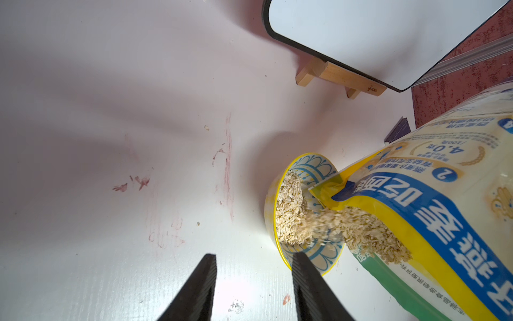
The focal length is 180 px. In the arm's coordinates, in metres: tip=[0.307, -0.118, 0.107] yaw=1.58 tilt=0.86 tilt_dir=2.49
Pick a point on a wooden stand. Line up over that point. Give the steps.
Wooden stand: pixel (319, 68)
Going straight down, the gripper lands at: (197, 231)
Gap right in the picture ≈ 0.136 m
Gap up in the picture ≈ 0.184 m
Picture right, in the arm's axes = (cos(yaw), sin(yaw)) = (cos(1.58), sin(1.58)) = (-0.009, 1.000)
Picture up, in the arm's axes = (-sin(yaw), cos(yaw)) = (-1.000, -0.009)
Move = gap right * picture right + gap up * picture up = 0.136 * (-0.009, 1.000) + 0.184 * (-1.000, -0.009) = (-0.185, 0.134) m
New position = tip + move = (0.307, -0.118) + (-0.185, 0.134) = (0.122, 0.016) m
Distance to move = sqrt((-0.185)^2 + 0.134^2) = 0.228 m
Already lined up (within 0.02 m)? 0.228 >= 0.02, so no
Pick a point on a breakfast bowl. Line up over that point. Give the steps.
Breakfast bowl: pixel (310, 165)
Going straight down, the gripper lands at: (197, 231)
Gap right in the picture ≈ 0.116 m
Gap up in the picture ≈ 0.062 m
Picture right, in the arm's axes = (cos(yaw), sin(yaw)) = (cos(1.58), sin(1.58)) = (-0.009, 1.000)
Picture up, in the arm's axes = (-sin(yaw), cos(yaw)) = (-1.000, -0.009)
Move = gap right * picture right + gap up * picture up = 0.116 * (-0.009, 1.000) + 0.062 * (-1.000, -0.009) = (-0.063, 0.115) m
New position = tip + move = (0.307, -0.118) + (-0.063, 0.115) = (0.244, -0.003) m
Distance to move = sqrt((-0.063)^2 + 0.115^2) = 0.131 m
Already lined up (within 0.02 m)? 0.131 >= 0.02, so no
